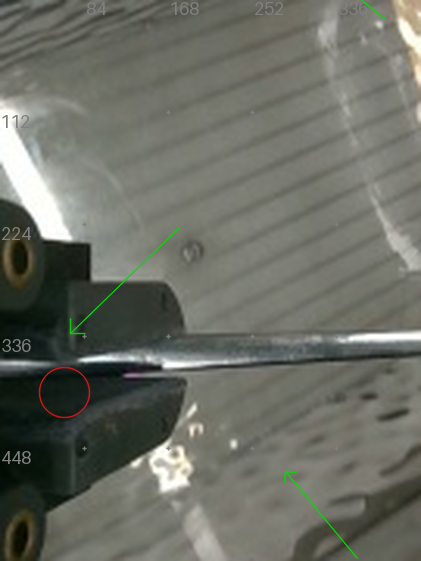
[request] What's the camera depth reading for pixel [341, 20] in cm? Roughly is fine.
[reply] ~25 cm.
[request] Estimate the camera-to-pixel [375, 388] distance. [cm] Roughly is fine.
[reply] ~25 cm.
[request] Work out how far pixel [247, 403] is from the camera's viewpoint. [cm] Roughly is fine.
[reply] ~24 cm.
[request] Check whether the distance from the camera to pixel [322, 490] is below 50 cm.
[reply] Yep.
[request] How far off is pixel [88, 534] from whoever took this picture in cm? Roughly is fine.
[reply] ~22 cm.
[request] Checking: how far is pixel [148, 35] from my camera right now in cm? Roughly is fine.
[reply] ~22 cm.
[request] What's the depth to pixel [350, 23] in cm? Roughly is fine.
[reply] ~26 cm.
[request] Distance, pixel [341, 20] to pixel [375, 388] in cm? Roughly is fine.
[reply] ~14 cm.
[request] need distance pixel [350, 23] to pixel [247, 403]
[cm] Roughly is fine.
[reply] ~14 cm.
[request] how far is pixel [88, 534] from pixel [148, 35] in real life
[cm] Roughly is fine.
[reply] ~17 cm.
